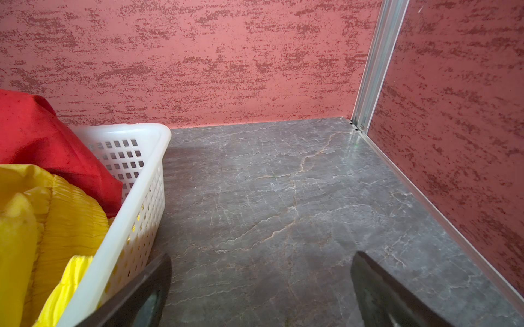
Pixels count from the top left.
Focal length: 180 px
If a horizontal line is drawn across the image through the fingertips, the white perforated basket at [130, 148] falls above it.
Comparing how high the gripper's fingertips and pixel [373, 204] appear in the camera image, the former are lower.
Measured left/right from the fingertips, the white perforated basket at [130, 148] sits 16.3 centimeters to the left.
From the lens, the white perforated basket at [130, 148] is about 23.5 centimeters away.
